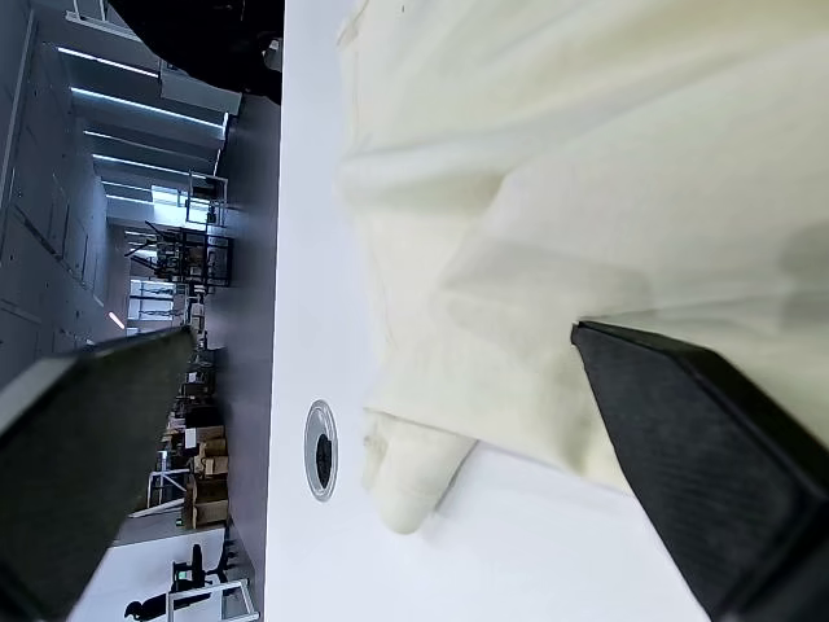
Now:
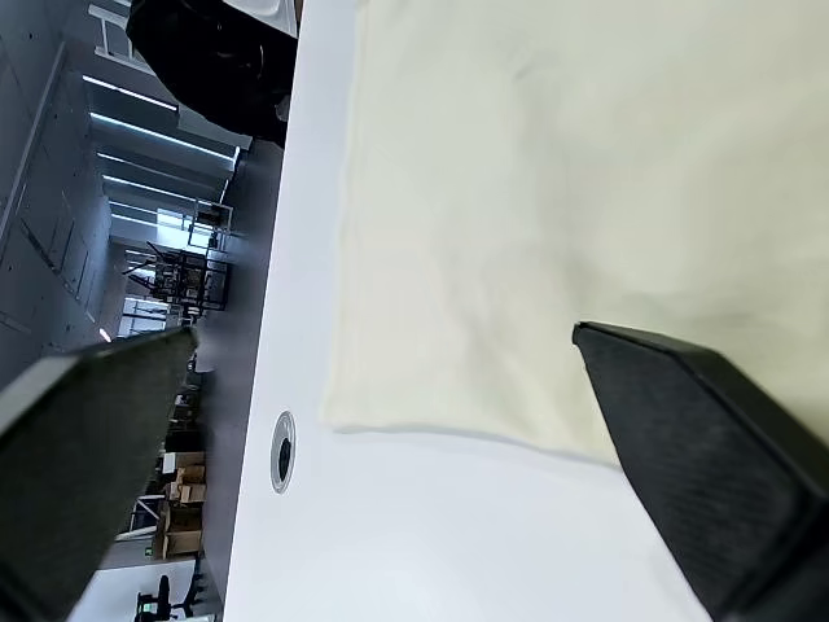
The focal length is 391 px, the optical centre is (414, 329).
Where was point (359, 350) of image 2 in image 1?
[401, 308]
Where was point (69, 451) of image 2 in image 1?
on the gripper
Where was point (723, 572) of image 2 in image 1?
on the gripper
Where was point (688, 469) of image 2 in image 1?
on the gripper
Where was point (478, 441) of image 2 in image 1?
hidden
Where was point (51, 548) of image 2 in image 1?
on the gripper
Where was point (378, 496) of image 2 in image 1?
[453, 504]
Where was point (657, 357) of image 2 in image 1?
on the gripper
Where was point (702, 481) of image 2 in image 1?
on the gripper
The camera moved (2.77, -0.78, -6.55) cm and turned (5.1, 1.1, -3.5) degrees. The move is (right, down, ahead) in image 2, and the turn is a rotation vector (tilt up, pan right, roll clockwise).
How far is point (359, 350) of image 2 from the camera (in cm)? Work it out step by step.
Same point in image 1: (401, 308)
Lens distortion: small
With the camera's turn undone = (401, 308) rotated by (-5.1, -1.1, 3.5) degrees = (394, 342)
Shift in x = 394 - 359 = 35 px
Pixels from centre = 394 - 414 = -20 px
Depth = (focal length × move right - pixels from centre × move ahead) / shift = (391 × 2.77 - (-20) × (-6.55)) / 35 = (1083.07 - 131) / 35 = 952.07 / 35 = 27.2 cm
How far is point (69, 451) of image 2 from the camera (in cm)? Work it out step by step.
Same point in image 1: it moves with the camera, so can't triangulate
Depth by eye ≈ 5.5 cm
